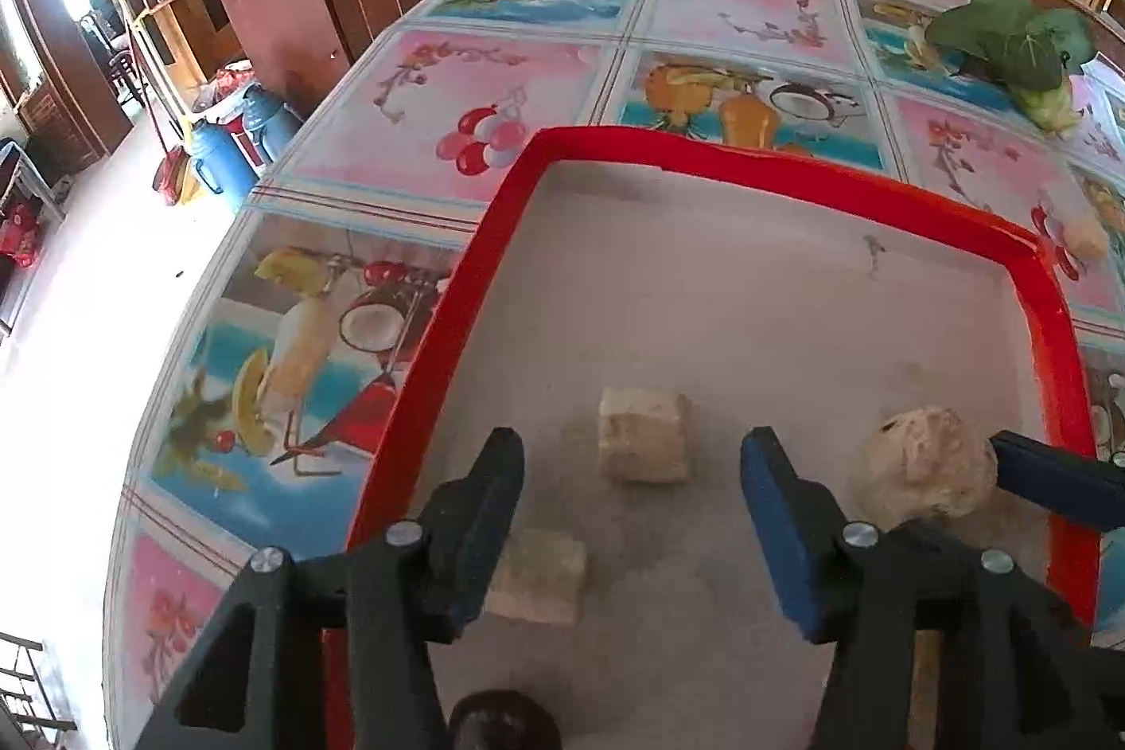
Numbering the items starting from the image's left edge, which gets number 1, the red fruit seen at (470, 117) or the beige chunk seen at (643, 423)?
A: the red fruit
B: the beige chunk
A
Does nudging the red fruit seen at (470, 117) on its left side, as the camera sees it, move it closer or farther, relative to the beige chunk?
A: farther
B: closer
B
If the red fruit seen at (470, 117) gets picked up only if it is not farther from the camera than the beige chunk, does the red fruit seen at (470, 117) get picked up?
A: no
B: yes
A
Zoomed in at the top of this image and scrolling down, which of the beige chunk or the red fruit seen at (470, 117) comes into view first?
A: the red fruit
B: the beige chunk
A
